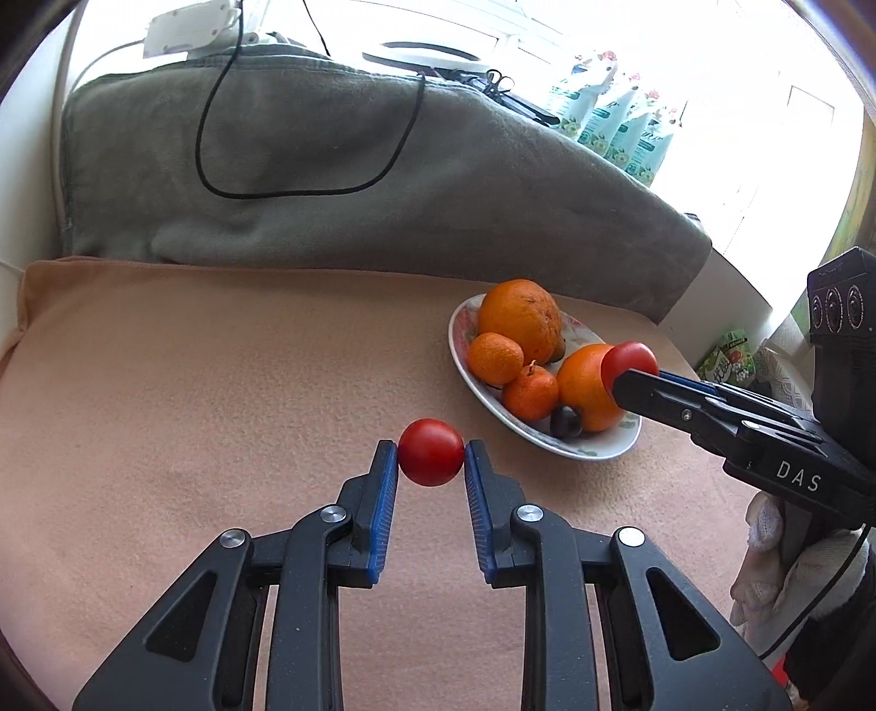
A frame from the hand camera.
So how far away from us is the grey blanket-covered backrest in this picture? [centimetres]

25.8cm

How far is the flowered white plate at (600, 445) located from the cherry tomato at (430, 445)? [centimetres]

16.1cm

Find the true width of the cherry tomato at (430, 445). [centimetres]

2.3cm

